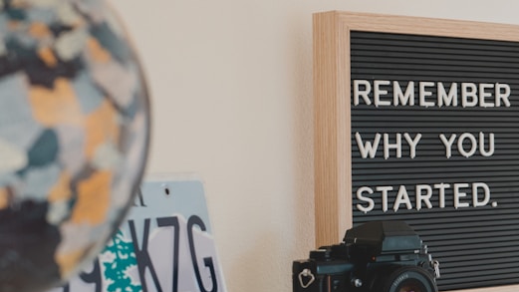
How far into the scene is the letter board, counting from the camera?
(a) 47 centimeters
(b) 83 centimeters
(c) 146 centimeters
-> (c) 146 centimeters
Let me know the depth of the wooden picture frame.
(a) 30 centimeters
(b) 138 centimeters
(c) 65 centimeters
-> (b) 138 centimeters
